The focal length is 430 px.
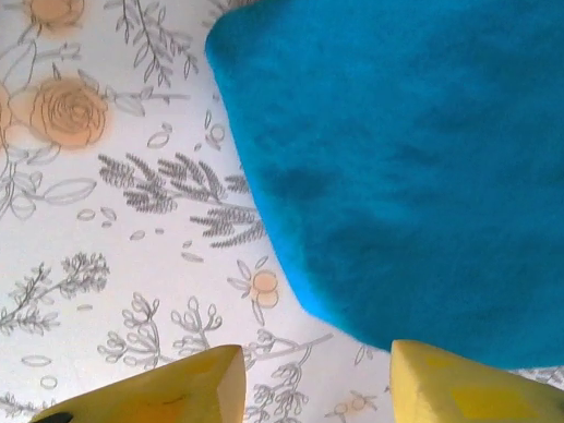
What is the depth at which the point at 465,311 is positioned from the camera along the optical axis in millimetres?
155

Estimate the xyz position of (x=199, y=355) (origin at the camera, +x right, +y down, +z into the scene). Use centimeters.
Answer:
(-1.7, 2.9, 8.7)

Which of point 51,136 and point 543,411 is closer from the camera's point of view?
point 543,411

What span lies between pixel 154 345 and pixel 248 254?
0.058 metres

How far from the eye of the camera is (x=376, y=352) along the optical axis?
202 millimetres

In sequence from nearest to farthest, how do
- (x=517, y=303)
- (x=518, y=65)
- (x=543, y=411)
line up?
(x=543, y=411), (x=518, y=65), (x=517, y=303)

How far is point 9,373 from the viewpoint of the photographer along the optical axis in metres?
0.187

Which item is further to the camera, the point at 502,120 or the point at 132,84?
the point at 132,84

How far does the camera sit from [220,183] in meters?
0.179

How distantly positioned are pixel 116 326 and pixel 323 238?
102 millimetres

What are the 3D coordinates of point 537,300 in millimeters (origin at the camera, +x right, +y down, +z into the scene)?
(98, 34, 156)

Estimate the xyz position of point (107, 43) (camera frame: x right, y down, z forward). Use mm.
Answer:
(-66, -64, 164)

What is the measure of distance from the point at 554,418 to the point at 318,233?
0.321ft

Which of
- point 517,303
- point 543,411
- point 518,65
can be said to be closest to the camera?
point 543,411

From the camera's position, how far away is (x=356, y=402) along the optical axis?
0.206 m

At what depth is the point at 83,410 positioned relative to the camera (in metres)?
0.067

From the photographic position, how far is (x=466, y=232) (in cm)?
14.9

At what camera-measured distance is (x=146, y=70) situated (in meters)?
0.167

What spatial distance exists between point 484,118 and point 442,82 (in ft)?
0.064

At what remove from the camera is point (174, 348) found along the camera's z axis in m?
0.192

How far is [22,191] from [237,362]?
0.132 m

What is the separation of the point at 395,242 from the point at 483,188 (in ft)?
0.119

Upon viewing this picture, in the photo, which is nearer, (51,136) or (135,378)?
(135,378)
